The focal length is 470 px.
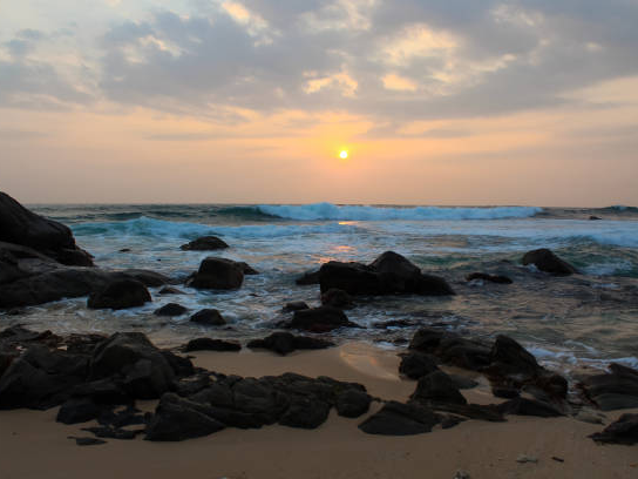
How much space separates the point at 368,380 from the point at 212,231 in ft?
69.7

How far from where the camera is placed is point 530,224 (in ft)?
104

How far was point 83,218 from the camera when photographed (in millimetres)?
32592

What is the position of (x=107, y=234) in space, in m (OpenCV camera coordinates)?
(-9.82, -0.24, 21.94)

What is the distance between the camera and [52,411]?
10.9 ft

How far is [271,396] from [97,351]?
1547mm

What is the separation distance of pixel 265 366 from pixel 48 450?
202 centimetres

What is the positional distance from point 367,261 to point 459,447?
1053cm

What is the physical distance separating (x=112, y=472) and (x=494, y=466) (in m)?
2.10

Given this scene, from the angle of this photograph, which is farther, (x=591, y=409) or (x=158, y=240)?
(x=158, y=240)

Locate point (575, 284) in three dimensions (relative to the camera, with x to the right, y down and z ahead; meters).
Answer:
(5.34, 0.94, 9.57)

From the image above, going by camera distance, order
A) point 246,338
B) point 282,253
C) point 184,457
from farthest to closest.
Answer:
point 282,253
point 246,338
point 184,457

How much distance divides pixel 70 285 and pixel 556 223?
32662 mm

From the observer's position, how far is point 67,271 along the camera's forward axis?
26.9 feet

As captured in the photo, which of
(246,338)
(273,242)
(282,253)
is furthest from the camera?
(273,242)

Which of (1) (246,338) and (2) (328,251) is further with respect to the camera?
(2) (328,251)

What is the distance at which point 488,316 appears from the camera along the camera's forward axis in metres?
6.87

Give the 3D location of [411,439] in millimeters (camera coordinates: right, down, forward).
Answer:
(581, 1260, 2922)

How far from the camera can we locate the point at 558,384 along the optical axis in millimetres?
3882

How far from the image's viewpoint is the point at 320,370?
14.4 feet

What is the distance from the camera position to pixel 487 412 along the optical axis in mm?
3336

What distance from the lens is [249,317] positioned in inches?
271

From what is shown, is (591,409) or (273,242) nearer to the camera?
(591,409)
